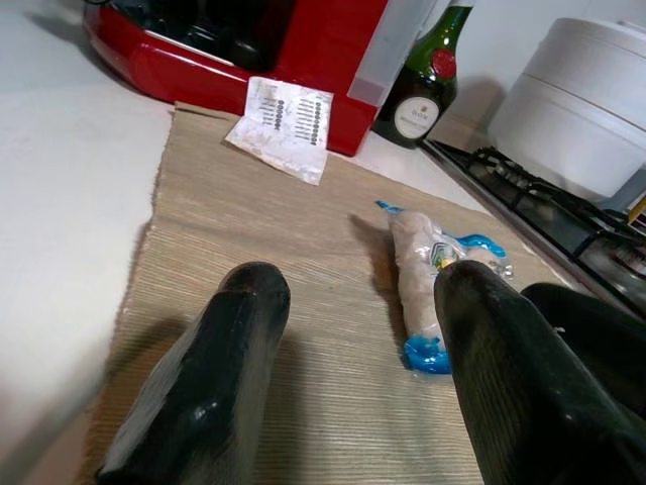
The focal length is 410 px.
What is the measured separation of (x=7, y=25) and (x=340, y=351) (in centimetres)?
36.3

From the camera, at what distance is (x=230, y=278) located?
94mm

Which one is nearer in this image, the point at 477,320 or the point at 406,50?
the point at 477,320

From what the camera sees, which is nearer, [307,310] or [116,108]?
[307,310]

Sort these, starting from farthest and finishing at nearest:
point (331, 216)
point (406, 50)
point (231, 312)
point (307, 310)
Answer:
point (406, 50) → point (331, 216) → point (307, 310) → point (231, 312)

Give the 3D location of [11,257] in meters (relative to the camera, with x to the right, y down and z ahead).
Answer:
(-0.106, 0.004, 0.137)

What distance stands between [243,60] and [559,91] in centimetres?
37.4

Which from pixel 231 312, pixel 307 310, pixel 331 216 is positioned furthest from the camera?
pixel 331 216

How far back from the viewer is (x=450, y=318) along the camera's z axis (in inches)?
3.80

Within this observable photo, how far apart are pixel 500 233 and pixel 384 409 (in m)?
0.301

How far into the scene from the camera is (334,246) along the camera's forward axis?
233mm

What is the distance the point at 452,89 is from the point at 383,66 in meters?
0.201

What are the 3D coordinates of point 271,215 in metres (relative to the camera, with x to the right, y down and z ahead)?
(-0.032, -0.016, 0.232)

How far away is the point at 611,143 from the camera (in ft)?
1.585

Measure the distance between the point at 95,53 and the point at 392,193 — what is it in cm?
27.7

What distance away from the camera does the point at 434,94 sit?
52.1 centimetres

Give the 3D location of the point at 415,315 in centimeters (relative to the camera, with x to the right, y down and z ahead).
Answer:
(4.0, 3.3, 18.8)

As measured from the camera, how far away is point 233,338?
0.220 ft

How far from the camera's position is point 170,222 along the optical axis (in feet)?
0.617

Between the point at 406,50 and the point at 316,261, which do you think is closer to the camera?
the point at 316,261

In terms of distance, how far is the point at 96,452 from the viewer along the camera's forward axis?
10.0cm

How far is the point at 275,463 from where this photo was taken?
0.115 meters

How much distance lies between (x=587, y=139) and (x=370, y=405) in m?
0.480
